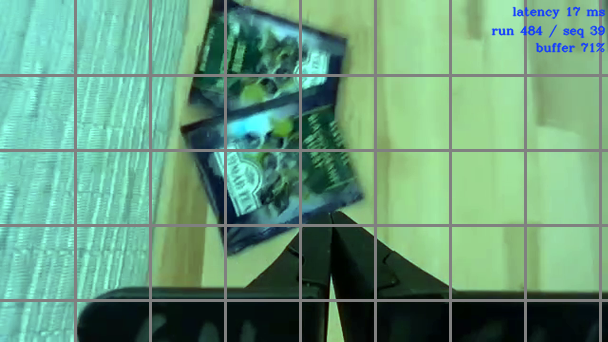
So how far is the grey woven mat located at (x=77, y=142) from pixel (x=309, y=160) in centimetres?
10.9 cm
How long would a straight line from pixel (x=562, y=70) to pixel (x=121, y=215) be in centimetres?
32.4 cm
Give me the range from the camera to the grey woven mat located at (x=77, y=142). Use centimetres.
13.6 cm
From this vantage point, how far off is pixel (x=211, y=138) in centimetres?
15.3 cm
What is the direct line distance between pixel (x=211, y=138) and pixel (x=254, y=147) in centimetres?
2.2 cm
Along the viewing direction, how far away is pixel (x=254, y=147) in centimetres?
15.8 cm
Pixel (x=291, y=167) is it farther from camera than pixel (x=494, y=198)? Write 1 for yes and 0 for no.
0
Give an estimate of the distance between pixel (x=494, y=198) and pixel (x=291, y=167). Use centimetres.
14.0 cm
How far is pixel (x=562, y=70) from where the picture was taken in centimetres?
24.4 cm
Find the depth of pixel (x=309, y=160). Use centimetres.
16.7 cm
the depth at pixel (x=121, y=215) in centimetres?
13.7 cm
